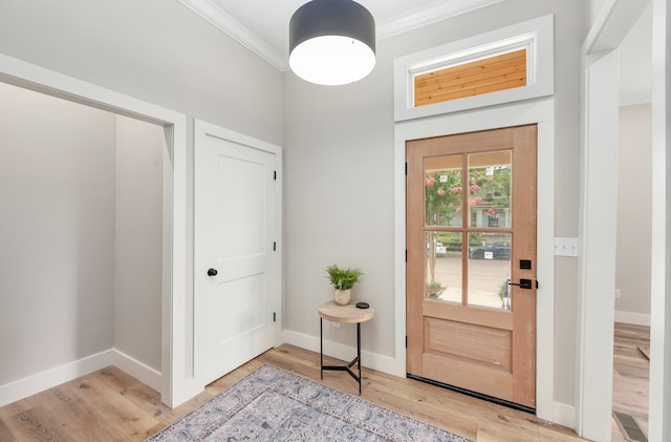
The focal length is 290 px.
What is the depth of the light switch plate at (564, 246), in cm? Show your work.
Edge pixels: (553, 247), (578, 247)
Real span ~ 16.6 cm
Span in pixels = 578 - 553 = 25 px
Depth = focal length * real span / span in pixels = 290 * 16.6 / 25 = 192.6 cm
